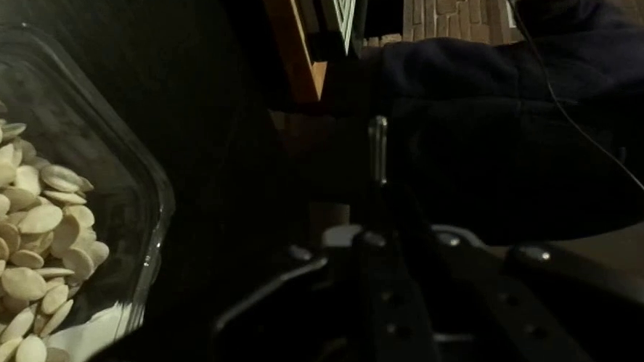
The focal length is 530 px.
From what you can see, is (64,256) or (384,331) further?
(64,256)

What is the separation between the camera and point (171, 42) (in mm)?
401

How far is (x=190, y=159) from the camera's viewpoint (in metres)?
0.425

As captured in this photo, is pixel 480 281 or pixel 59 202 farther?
pixel 59 202

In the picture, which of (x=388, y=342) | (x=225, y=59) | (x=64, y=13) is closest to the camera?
(x=388, y=342)

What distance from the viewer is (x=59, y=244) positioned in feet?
0.768

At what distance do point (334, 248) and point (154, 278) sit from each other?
27.1cm

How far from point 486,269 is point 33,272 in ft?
0.647

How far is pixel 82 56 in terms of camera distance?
0.302 meters

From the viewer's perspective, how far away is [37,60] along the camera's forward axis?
0.268m

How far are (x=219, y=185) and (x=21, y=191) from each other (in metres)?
0.257

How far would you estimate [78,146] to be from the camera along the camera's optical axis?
0.296m

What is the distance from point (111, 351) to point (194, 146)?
1.172 ft

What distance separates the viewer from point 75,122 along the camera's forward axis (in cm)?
29.4

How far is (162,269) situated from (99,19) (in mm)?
178

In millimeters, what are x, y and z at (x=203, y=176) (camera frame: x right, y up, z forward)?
(-101, 4, 448)

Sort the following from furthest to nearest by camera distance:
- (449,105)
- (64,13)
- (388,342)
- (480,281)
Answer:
(449,105) → (64,13) → (480,281) → (388,342)

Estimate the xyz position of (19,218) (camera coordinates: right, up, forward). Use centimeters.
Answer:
(-13.3, -1.7, 22.6)

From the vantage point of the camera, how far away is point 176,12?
409 mm

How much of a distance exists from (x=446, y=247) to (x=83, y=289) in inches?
9.53

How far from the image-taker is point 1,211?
8.66 inches

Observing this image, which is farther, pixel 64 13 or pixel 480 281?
pixel 64 13

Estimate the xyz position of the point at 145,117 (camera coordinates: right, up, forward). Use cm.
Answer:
(-12.4, 4.5, 36.4)
